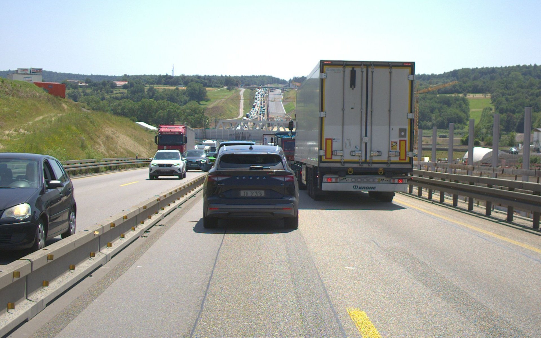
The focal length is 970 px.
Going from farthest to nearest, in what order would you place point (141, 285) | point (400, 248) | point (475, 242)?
point (475, 242), point (400, 248), point (141, 285)

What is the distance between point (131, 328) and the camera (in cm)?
822

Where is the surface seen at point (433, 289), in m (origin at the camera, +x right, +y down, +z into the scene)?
(1.85, 1.38, 10.83)

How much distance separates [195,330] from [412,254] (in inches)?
267

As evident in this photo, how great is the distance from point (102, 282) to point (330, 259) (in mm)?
3755

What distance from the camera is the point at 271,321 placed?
868 cm

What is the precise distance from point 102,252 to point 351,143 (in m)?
14.4

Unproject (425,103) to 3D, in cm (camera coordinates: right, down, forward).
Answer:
(420, -166, 2592)

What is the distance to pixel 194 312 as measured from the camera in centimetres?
906

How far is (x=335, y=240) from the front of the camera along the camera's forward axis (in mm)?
16354

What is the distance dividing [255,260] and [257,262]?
0.56 ft

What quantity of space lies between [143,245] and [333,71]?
12.0m

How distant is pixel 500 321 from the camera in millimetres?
8851

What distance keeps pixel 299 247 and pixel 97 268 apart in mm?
4393

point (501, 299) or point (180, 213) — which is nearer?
point (501, 299)

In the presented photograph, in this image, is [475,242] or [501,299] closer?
[501,299]

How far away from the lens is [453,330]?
8.35m

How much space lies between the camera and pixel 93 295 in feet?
32.6

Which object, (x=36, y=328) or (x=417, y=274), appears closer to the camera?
(x=36, y=328)

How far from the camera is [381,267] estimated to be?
1272cm

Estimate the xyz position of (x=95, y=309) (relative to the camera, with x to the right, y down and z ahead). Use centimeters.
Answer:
(-165, 137, 922)

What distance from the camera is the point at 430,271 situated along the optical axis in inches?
486

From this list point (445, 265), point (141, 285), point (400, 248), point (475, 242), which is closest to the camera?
point (141, 285)
